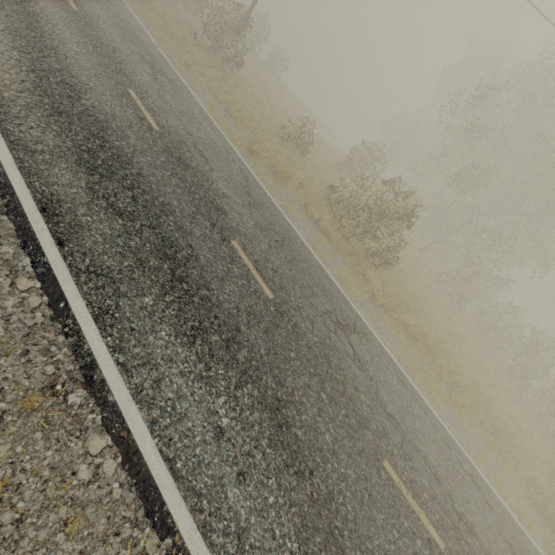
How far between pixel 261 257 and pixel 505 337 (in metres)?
18.0

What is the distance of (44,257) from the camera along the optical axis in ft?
13.2

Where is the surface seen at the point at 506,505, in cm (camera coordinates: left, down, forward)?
(-666, 661, 806)

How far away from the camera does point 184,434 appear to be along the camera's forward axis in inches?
147

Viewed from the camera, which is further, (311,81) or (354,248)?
(311,81)

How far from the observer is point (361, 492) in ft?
15.9

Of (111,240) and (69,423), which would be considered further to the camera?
(111,240)

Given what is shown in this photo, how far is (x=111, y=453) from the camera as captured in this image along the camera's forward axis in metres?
3.29

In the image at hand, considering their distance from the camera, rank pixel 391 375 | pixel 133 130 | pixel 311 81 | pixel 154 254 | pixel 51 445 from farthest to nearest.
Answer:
pixel 311 81 > pixel 391 375 > pixel 133 130 > pixel 154 254 > pixel 51 445

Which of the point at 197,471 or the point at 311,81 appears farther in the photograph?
the point at 311,81

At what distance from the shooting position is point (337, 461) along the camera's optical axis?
495 cm

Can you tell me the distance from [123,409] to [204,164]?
7.06 meters

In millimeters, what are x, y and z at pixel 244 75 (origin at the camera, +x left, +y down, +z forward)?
(2386, -14856, 20359)

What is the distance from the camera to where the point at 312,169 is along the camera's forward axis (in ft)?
55.9

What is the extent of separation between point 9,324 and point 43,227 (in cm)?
161

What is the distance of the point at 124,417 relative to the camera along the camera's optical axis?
3480mm

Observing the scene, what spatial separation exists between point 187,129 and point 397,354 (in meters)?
10.2

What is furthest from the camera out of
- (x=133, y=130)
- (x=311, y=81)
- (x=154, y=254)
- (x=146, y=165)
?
(x=311, y=81)

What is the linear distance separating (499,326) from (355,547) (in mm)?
18304

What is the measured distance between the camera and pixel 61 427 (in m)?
3.16

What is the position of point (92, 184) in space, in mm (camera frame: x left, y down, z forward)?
(3526, -1775, 5285)

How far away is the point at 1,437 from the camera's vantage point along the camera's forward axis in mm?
2848

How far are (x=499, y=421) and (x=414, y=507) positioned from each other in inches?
324
